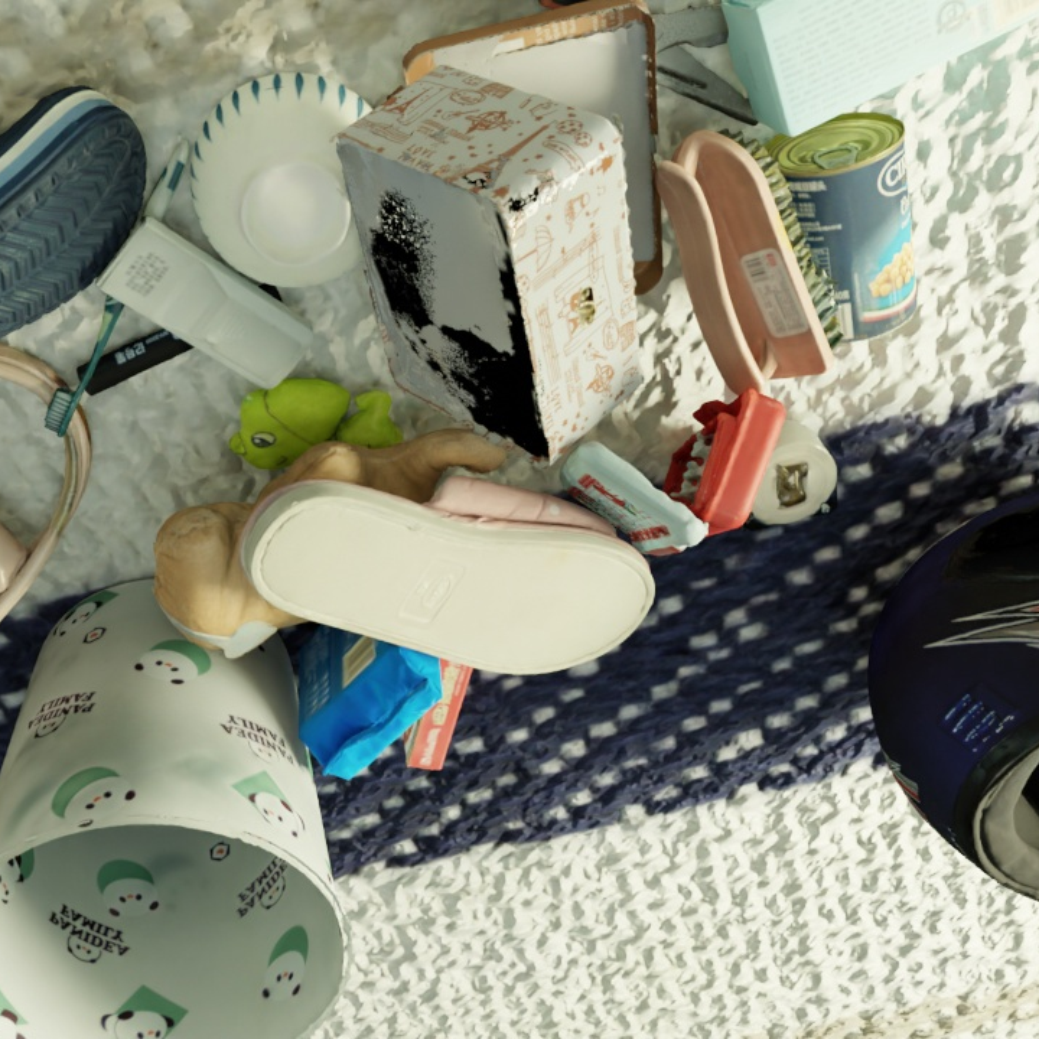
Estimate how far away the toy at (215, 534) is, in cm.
81.0
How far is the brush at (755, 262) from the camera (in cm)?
71.9
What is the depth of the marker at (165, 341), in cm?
79.3
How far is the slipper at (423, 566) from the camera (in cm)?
78.0
